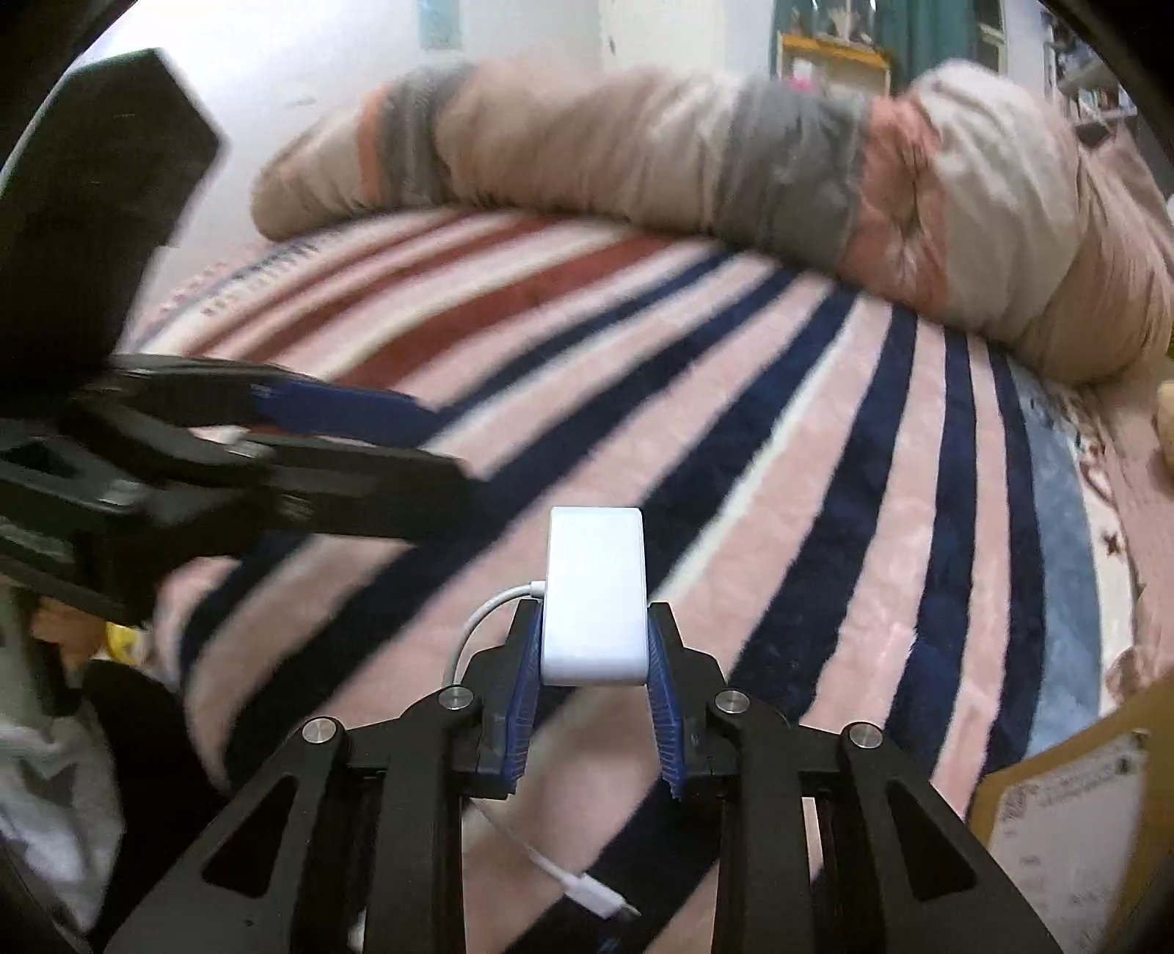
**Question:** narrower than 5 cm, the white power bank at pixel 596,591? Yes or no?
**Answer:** Yes.

